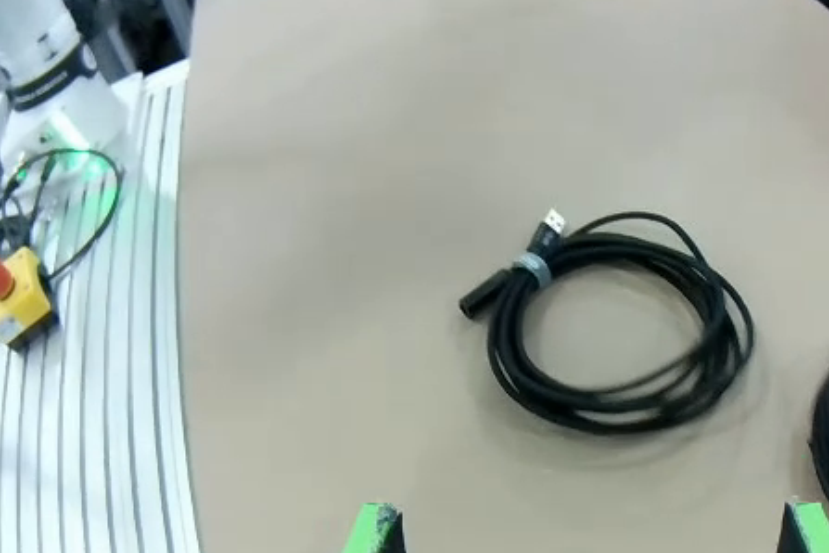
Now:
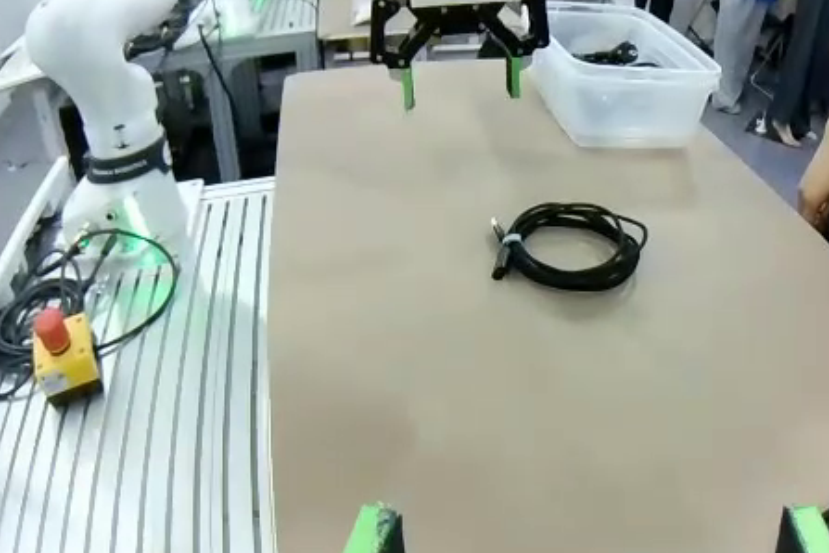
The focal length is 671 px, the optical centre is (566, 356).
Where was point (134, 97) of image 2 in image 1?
[39, 10]
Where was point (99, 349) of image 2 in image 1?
[50, 279]
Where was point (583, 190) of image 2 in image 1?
out of view
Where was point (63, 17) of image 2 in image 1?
out of view
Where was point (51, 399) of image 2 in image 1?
[11, 345]
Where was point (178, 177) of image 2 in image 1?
[148, 74]
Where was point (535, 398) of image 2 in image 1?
[476, 238]
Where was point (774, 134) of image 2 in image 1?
out of view
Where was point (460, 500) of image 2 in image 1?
[391, 381]
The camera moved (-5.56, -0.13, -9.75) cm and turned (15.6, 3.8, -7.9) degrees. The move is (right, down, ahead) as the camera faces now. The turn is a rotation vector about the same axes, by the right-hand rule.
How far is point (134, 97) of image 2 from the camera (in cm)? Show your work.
Match in image 1: (39, 10)
Lens distortion: too large to triangulate
Depth ≈ 69.7 cm
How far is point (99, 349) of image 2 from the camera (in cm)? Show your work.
Match in image 1: (50, 279)
Lens distortion: too large to triangulate
Depth ≈ 67.2 cm
